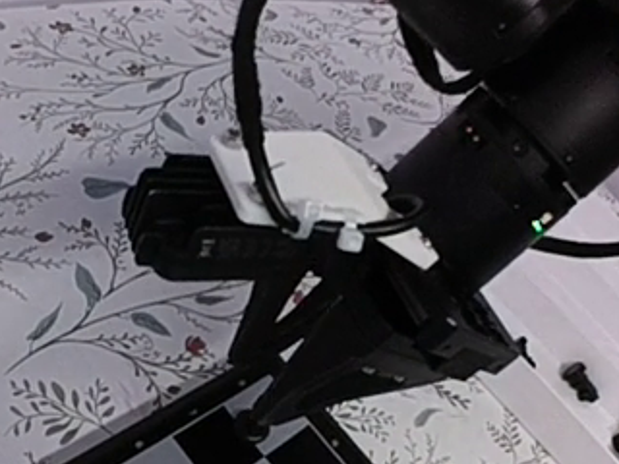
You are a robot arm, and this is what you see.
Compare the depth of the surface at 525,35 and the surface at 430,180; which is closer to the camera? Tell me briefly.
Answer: The closer one is the surface at 525,35.
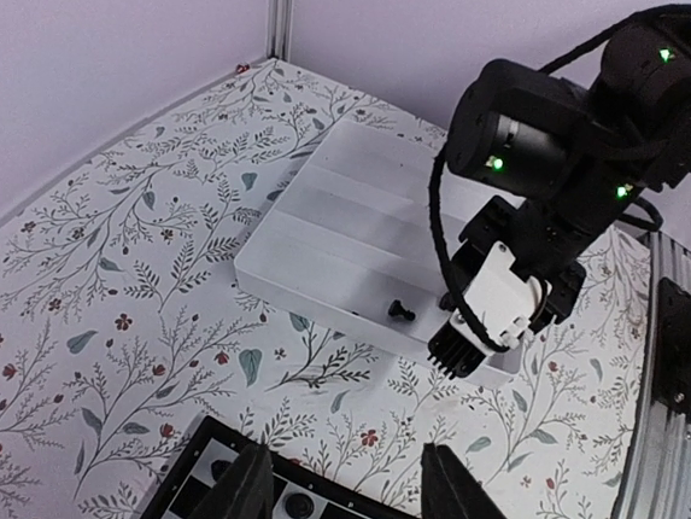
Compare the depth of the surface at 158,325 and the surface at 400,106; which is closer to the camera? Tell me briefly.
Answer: The closer one is the surface at 158,325.
